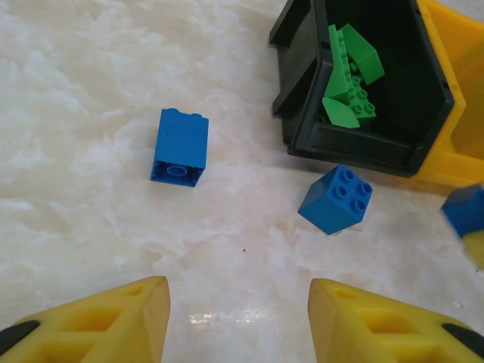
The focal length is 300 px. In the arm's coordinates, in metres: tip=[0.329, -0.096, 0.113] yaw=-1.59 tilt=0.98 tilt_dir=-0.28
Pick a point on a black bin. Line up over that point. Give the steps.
Black bin: pixel (356, 147)
Spot straight below the gripper: (178, 313)
Error right in the picture ≈ 0.120 m
Error up in the picture ≈ 0.120 m
Picture right, in the arm's axes = (cos(yaw), sin(yaw)) = (cos(-1.59), sin(-1.59)) = (-0.019, -1.000)
Picture up, in the arm's axes = (-sin(yaw), cos(yaw)) = (1.000, -0.019)
Move = error right × picture right + error up × picture up = 0.120 × (-0.019, -1.000) + 0.120 × (1.000, -0.019) = (0.118, -0.122) m
Goal = tip + move = (0.329, -0.096) + (0.118, -0.122) = (0.447, -0.218) m
Distance to move = √(0.118² + (-0.122)²) = 0.170 m
Lined up before the move (within 0.02 m)? 0.170 ≥ 0.02, so no
